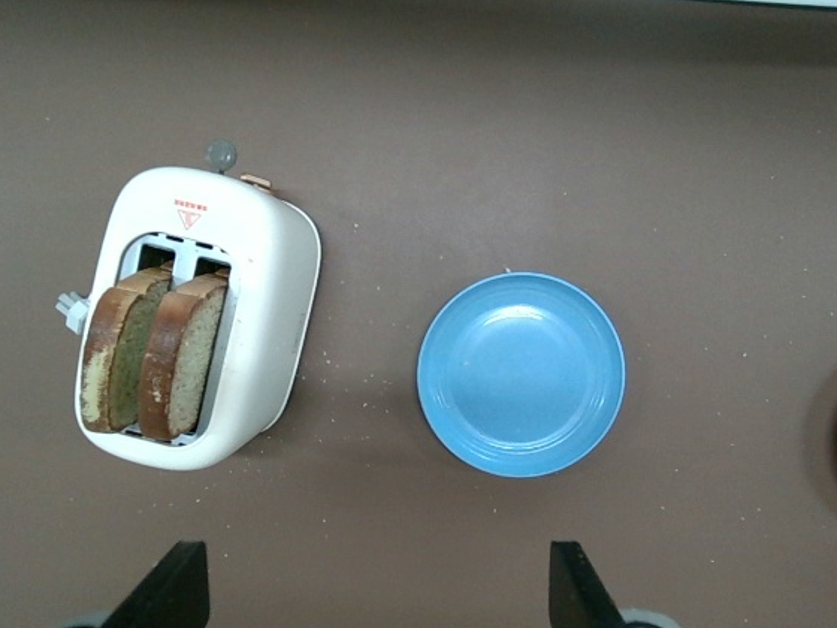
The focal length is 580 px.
If the goal is clearance from the white toaster at (205, 222), is the correct sideways move for the gripper right or left?
right

Which way should the gripper move sideways to line up with the blue plate at (520, 376), left or right?
right

Where is the white toaster at (205, 222) vertically in the frame compared to the blue plate at (520, 376), up or down?
up

Would going 30 cm forward take the gripper's fingertips beyond the blue plate at (520, 376)? Write 1 for yes and 0 for no.
0

